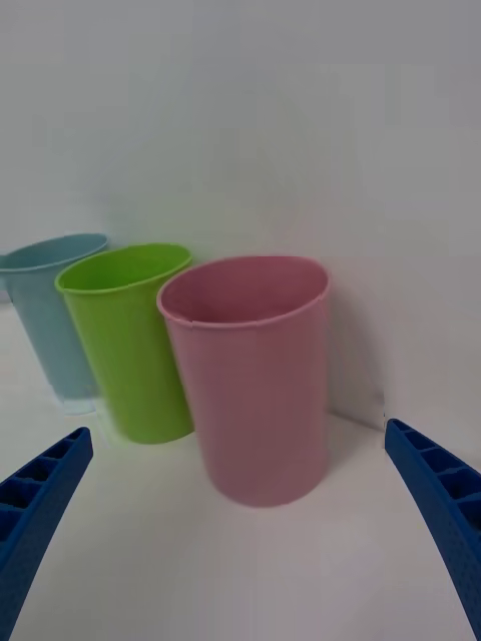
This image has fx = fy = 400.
Is pixel (347, 383) more in the foreground than the pink bin seen at (251, 381)? (Y/N)
Answer "missing" if you can't see it.
Answer: N
How far is the light blue bin seen at (55, 310) to pixel (217, 25)? No need to be exact. Answer "missing" if you can't see it.
Answer: approx. 387 mm
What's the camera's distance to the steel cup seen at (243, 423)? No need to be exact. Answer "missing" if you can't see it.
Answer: missing
How far into the scene is the lime green cup, counting from the camera? No need to be exact. Answer "missing" if you can't see it.
Answer: approx. 434 mm
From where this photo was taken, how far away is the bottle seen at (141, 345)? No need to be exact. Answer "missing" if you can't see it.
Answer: missing
